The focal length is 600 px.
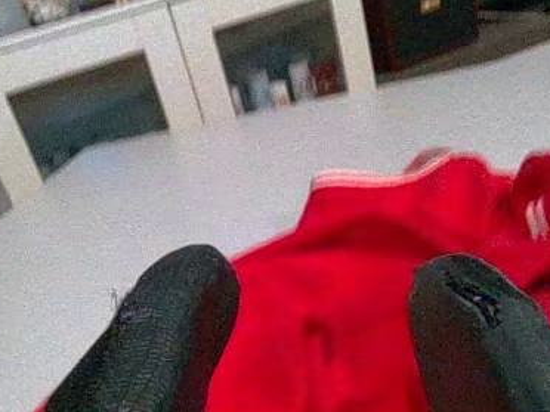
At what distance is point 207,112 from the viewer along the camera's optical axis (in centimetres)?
111.0

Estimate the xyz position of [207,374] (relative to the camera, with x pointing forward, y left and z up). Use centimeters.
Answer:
(8.4, 1.0, -2.4)

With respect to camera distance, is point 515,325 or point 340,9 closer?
point 515,325

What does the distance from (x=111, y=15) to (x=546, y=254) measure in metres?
0.916

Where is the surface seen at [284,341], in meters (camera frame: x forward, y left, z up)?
(0.247, -0.004, -0.057)

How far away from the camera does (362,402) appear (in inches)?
8.78

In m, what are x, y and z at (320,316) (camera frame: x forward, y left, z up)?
(0.277, -0.021, -0.052)

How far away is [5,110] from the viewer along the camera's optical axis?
3.223ft

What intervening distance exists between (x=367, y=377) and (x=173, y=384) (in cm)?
18.2

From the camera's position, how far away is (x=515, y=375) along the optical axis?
0.064 m

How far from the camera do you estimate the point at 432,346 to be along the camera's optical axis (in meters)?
0.089

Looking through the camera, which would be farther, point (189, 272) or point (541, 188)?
point (541, 188)

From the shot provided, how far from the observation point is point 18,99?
3.402 feet

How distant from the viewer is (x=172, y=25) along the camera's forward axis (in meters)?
1.046

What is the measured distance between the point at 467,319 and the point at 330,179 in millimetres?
370

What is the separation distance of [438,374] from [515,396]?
0.025 meters

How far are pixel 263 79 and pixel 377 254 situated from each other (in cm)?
95.2

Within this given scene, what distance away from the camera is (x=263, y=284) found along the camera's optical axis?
30.6cm

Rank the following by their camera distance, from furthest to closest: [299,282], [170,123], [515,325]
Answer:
[170,123]
[299,282]
[515,325]

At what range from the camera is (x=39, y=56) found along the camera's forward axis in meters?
0.982

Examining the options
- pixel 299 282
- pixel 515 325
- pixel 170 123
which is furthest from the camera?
pixel 170 123

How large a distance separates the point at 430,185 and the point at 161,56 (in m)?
0.746

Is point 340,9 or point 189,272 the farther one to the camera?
point 340,9
